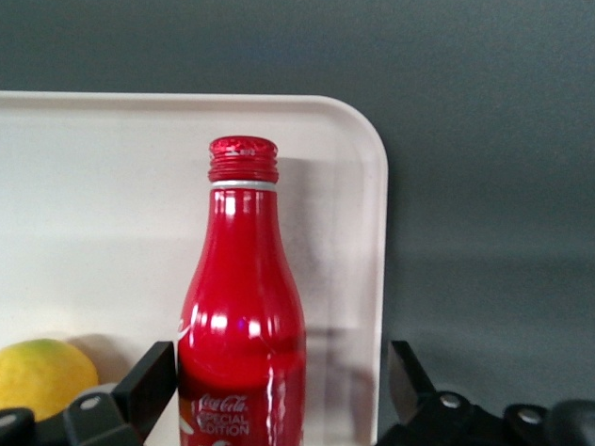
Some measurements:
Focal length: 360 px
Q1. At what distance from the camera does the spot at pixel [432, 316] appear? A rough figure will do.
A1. Estimated at 0.18m.

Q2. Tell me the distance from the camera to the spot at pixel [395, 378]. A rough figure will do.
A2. I'd estimate 0.13m.

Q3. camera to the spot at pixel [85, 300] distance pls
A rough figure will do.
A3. Somewhere near 0.19m.

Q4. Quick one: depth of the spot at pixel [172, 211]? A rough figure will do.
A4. The depth is 0.18m.

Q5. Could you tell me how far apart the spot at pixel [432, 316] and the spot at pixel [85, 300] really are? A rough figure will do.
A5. Straight line: 0.18m.

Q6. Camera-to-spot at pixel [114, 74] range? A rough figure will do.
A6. Maybe 0.19m.

